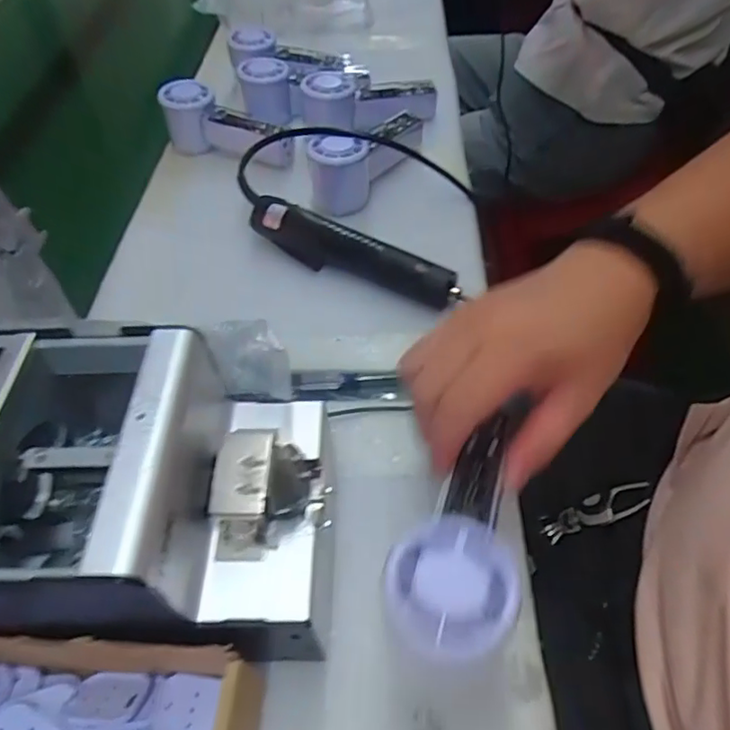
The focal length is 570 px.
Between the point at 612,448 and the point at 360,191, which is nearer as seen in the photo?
the point at 612,448

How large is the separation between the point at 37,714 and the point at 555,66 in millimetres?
865

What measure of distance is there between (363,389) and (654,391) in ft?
0.756

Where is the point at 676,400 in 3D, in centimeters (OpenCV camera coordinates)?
(24.5, 2.8, 45.1)

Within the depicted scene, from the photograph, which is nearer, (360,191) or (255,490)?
(255,490)

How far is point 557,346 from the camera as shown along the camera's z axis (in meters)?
0.286

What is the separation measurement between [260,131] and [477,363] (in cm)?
43.6

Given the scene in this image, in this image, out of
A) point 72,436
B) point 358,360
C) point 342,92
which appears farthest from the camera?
point 342,92

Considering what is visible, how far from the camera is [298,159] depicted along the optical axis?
611mm

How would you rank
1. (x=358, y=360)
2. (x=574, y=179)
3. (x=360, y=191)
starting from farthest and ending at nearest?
1. (x=574, y=179)
2. (x=360, y=191)
3. (x=358, y=360)

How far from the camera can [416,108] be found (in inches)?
25.50

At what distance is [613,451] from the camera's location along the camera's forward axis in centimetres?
47.1

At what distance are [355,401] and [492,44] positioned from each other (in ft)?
3.137

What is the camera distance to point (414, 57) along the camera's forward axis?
75.7 centimetres

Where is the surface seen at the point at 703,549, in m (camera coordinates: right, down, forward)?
(0.173, 0.094, 0.293)

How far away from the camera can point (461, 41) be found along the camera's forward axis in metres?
1.070

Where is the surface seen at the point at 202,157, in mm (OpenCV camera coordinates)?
(-184, -234, 648)

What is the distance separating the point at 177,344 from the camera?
0.279 m

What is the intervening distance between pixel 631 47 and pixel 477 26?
46.9cm

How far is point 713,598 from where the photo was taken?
282mm

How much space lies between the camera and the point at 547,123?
2.624ft

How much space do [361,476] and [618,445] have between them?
22.7 cm
